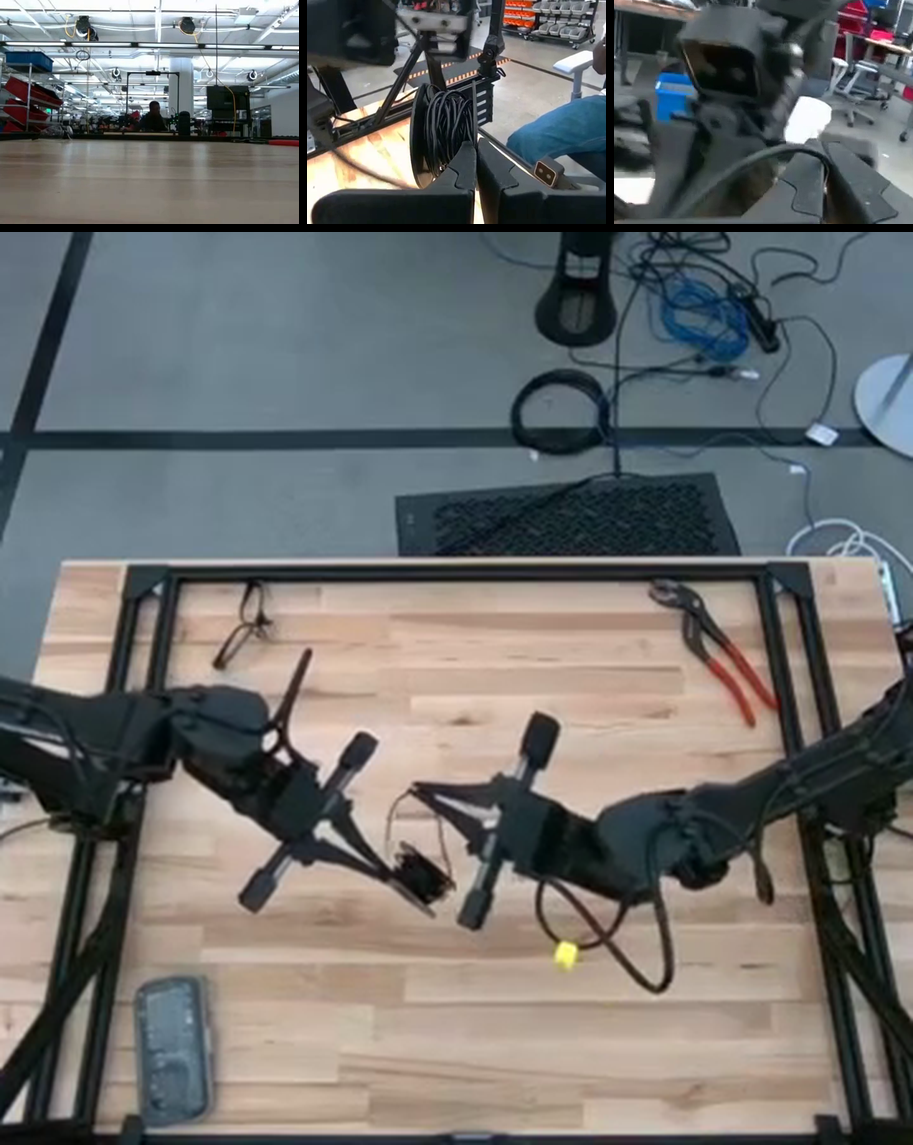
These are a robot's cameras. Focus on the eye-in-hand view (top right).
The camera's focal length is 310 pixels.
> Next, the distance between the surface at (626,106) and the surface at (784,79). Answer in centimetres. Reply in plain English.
distance from the surface at (626,106) to the surface at (784,79) is roughly 10.4 cm
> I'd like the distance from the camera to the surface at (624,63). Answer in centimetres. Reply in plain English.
The camera sees the surface at (624,63) at a depth of 292.0 cm.
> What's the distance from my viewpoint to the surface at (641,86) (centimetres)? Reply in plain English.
Along the camera's viewing axis, the surface at (641,86) is 256.2 cm out.
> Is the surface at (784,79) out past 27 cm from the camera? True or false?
false
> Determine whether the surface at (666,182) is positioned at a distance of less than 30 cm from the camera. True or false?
true
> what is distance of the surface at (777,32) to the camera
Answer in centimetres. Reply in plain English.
Looking through the camera, the surface at (777,32) is about 16.5 cm away.
